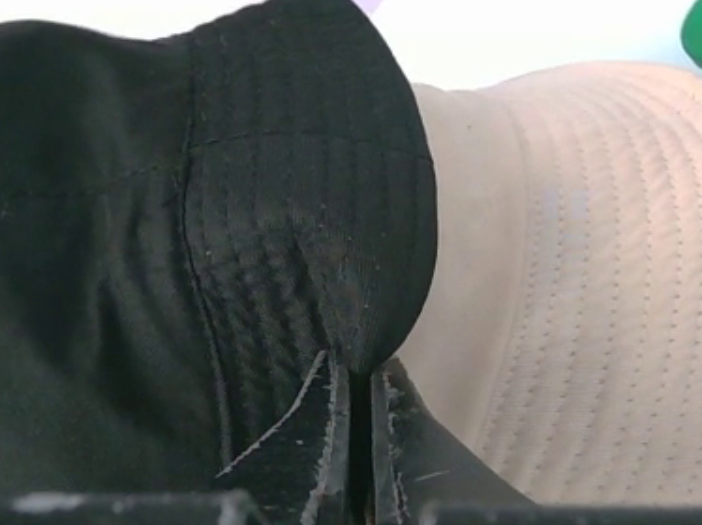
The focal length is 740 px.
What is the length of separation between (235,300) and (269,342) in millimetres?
12

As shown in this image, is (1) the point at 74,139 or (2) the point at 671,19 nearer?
(1) the point at 74,139

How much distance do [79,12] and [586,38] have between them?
15.27 inches

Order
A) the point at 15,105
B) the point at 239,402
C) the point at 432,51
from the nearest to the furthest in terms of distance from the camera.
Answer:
the point at 239,402 → the point at 15,105 → the point at 432,51

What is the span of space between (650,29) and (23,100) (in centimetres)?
34.0

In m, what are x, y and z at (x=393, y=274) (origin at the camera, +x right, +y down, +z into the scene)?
(0.008, 0.002, 0.148)

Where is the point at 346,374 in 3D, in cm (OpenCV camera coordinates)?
(-0.1, 1.9, 13.0)

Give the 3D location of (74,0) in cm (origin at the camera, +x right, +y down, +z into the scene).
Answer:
(-21.5, -20.3, 58.3)

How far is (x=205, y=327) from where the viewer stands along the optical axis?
16.5 centimetres

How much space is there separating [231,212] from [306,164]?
1.9 cm

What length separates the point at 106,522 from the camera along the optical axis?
1.41 inches

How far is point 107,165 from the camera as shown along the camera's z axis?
0.595ft

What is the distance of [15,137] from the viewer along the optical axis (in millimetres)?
183

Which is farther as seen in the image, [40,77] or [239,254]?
[40,77]

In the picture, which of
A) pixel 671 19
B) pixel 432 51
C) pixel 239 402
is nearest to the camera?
pixel 239 402

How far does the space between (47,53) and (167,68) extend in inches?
1.18

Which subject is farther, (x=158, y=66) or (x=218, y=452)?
(x=158, y=66)

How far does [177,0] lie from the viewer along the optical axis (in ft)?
2.005

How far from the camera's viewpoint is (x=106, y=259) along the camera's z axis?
17.7cm

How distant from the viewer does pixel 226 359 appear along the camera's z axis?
0.532 ft

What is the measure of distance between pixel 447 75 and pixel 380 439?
0.461m

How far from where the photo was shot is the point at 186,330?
16.7 centimetres

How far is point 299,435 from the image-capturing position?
100 millimetres
